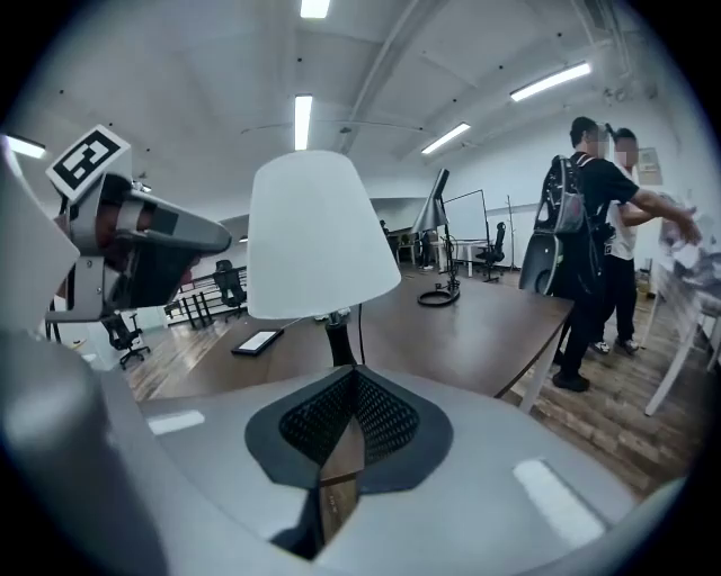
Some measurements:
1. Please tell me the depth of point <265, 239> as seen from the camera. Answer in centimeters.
14.7
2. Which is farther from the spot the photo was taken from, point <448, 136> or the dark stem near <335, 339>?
point <448, 136>
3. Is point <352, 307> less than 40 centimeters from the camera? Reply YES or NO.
NO
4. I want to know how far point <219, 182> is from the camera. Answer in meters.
2.686
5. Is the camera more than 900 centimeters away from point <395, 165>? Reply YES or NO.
NO
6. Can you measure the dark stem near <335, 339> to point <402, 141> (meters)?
4.428
